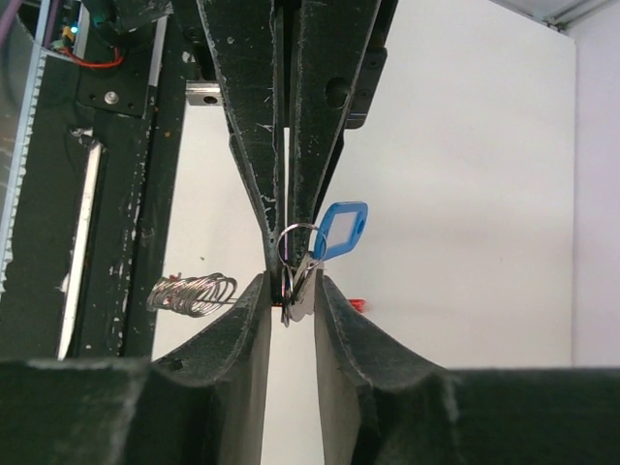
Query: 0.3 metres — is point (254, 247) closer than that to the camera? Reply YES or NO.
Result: NO.
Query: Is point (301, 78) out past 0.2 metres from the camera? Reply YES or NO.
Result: NO.
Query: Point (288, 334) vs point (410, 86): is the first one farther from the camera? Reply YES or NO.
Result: NO.
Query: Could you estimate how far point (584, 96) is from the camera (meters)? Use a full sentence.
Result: From the lens, point (584, 96) is about 0.79 metres away.
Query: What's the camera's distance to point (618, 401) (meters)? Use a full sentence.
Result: In this image, the depth of point (618, 401) is roughly 0.03 metres.
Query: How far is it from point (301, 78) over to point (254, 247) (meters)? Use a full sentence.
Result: Between point (301, 78) and point (254, 247), the distance is 0.41 metres.
